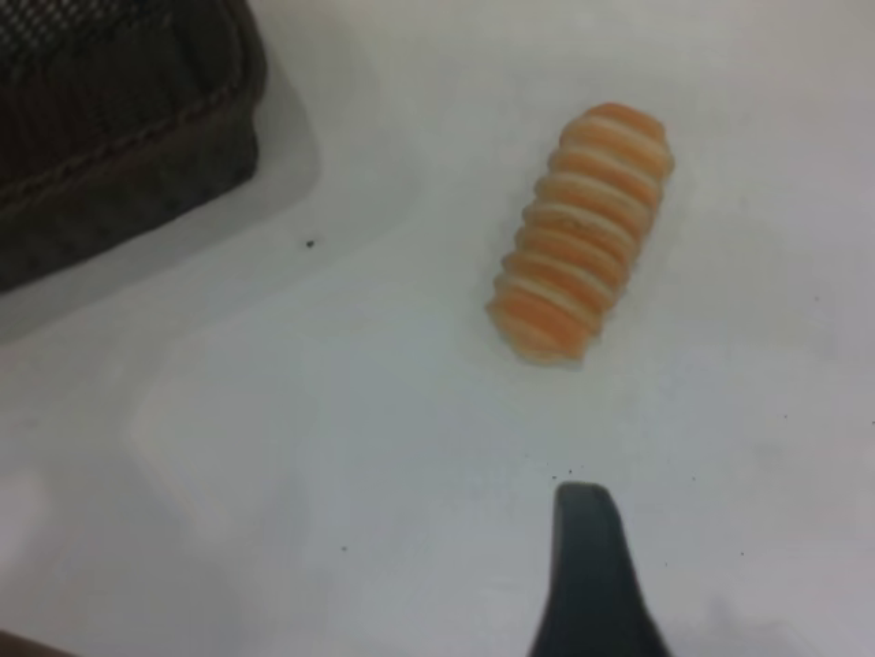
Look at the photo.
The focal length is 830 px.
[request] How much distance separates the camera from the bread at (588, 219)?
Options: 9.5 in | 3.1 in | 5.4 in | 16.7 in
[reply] 16.7 in
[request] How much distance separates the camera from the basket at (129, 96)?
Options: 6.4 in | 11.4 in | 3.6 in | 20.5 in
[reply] 20.5 in
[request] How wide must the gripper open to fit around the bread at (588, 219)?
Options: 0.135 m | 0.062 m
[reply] 0.062 m
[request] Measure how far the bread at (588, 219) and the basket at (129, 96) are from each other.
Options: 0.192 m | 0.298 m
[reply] 0.298 m
